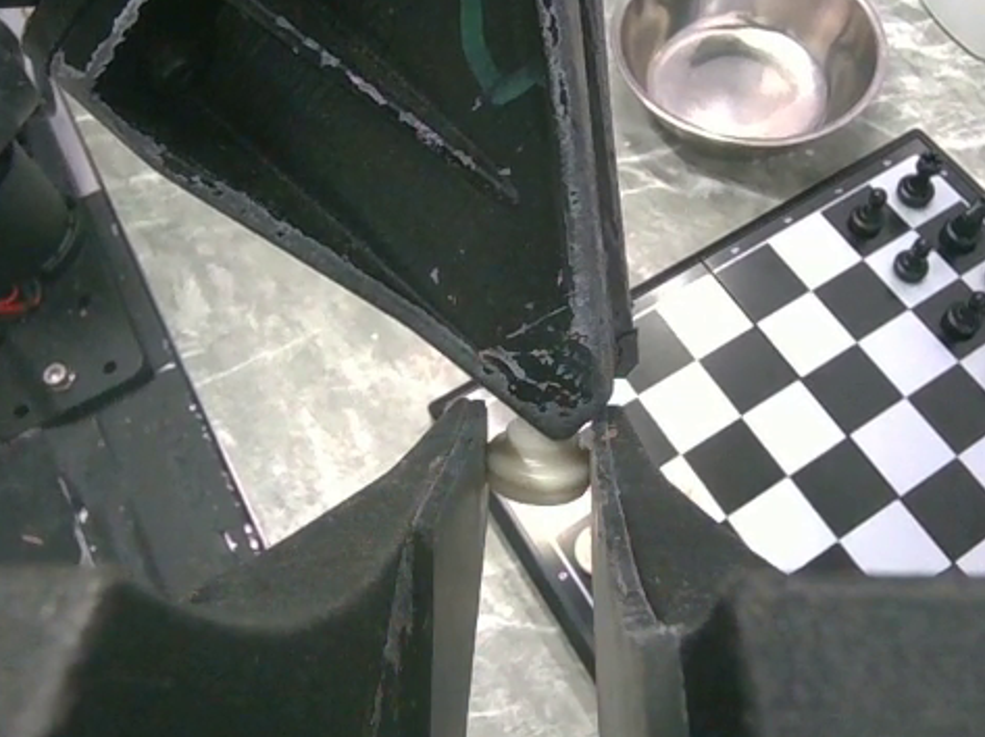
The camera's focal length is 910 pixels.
Placing a thin print of this photo face up on a lightbox and looking down, which side would the small round shiny steel bowl at pixel 748,32 appear on: right or left?
right
If the camera wanted to lean toward the small round shiny steel bowl at pixel 748,32, which way would it lean, right or left?
right
